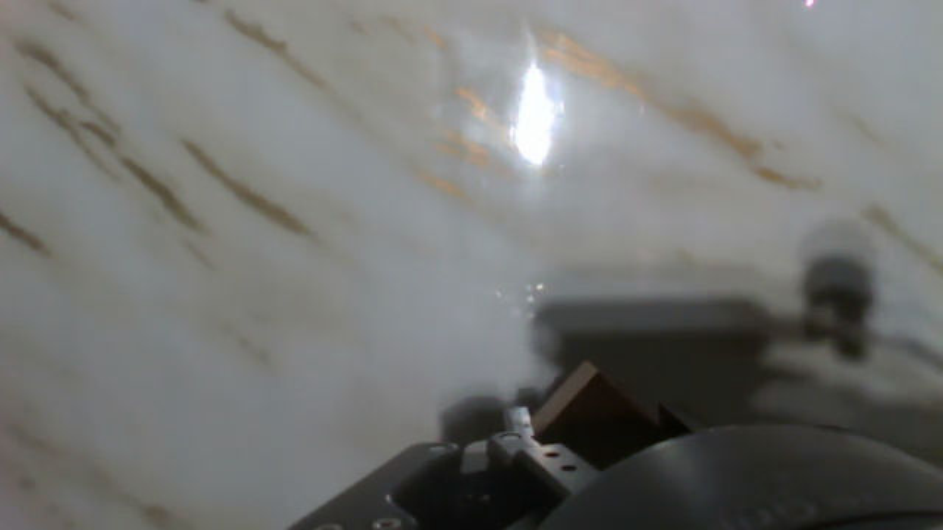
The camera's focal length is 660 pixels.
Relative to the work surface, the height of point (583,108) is 0 centimeters.
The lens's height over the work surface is 29 centimeters.
